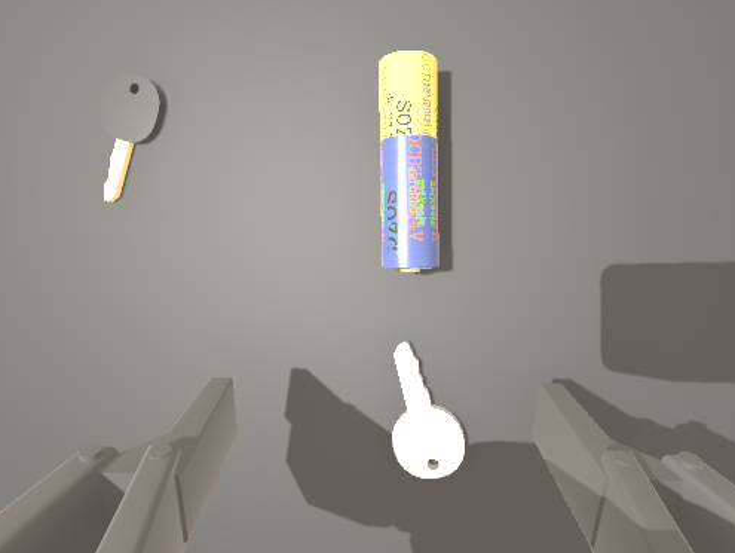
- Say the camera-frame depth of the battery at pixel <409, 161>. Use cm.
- 13.8 centimetres
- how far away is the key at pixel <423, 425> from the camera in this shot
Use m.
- 0.155 metres
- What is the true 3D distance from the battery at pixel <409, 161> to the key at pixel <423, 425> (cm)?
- 8.7 centimetres
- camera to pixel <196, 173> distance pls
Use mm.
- 174 millimetres
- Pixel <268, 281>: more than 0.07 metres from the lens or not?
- yes
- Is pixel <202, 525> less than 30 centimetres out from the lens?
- yes
